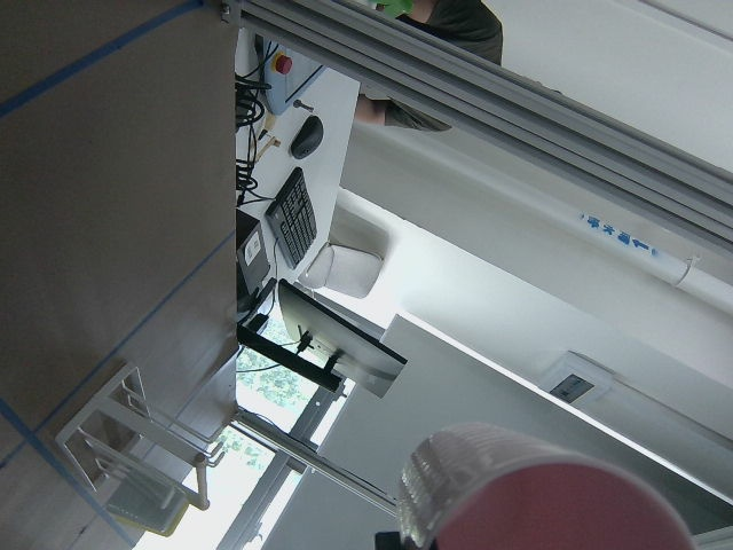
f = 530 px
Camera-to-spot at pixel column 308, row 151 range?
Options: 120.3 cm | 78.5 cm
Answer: 120.3 cm
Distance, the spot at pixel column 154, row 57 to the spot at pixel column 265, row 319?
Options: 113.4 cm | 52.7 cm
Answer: 113.4 cm
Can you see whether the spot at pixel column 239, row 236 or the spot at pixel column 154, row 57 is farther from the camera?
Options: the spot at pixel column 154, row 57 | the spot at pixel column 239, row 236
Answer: the spot at pixel column 239, row 236
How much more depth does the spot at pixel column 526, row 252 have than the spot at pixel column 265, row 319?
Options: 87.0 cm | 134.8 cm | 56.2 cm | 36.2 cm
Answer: 87.0 cm
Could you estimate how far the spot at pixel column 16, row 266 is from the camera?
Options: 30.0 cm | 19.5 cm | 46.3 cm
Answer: 46.3 cm
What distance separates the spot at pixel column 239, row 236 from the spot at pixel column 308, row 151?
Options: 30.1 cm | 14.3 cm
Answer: 30.1 cm
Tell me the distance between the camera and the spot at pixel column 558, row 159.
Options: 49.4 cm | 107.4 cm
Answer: 49.4 cm
